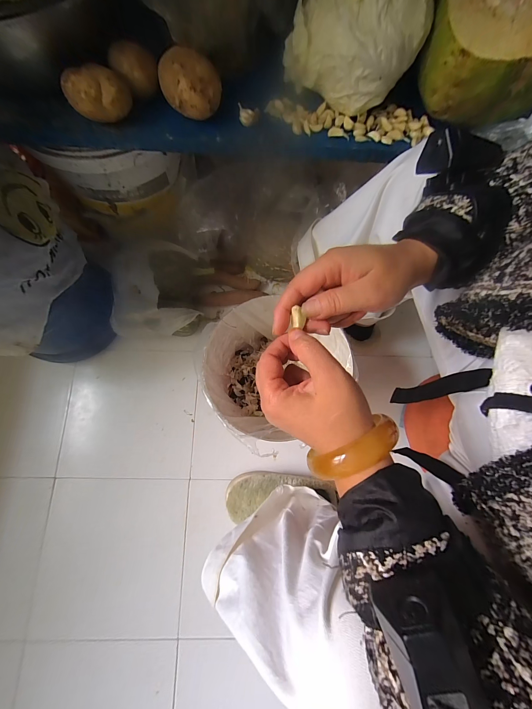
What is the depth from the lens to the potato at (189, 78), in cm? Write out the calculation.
Edge pixels: (189, 48), (189, 119)
True size parallel to the image plane ≈ 9.6 cm
Size in pixels = 119 − 48 = 71 px
Focal length ≈ 270 px
Depth = focal length × true size / size in pixels = 270 × 9.6 / 71 = 36.5 cm
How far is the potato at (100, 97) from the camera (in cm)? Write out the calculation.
Edge pixels: (63, 93), (132, 93)
True size parallel to the image plane ≈ 9.1 cm
Size in pixels = 132 − 63 = 69 px
Depth = focal length × true size / size in pixels = 270 × 9.1 / 69 = 35.6 cm
